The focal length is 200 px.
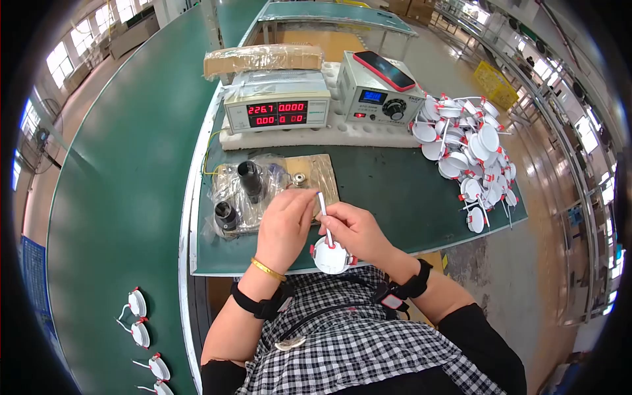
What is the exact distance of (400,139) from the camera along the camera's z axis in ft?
1.730

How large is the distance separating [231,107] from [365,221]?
1.071ft

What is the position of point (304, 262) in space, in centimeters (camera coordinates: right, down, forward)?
(-3.6, 12.5, 38.0)

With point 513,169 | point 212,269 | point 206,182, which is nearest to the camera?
point 212,269

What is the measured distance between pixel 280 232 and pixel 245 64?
398 mm

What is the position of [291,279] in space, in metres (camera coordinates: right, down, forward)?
(-0.085, 0.218, 0.507)

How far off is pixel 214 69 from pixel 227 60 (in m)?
0.039

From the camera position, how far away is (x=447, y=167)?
507 mm

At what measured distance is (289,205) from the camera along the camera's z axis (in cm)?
28.2

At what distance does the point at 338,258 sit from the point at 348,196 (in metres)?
0.169

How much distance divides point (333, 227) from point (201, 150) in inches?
16.48

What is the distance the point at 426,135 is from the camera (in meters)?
0.487

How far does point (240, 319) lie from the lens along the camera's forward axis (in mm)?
242

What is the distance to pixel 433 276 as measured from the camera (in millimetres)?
276

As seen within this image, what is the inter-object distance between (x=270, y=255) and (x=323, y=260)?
10.7 centimetres

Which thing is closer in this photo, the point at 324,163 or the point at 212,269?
the point at 212,269

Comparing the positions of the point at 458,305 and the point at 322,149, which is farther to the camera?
the point at 322,149

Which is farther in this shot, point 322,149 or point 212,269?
point 322,149

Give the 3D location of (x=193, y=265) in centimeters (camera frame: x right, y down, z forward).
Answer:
(-28.2, 14.7, 35.5)

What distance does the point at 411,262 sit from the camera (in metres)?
0.288

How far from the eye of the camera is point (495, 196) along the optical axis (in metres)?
0.472

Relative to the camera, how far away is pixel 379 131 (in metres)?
0.512

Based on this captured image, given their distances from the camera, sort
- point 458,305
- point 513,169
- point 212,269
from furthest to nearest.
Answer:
point 513,169
point 212,269
point 458,305
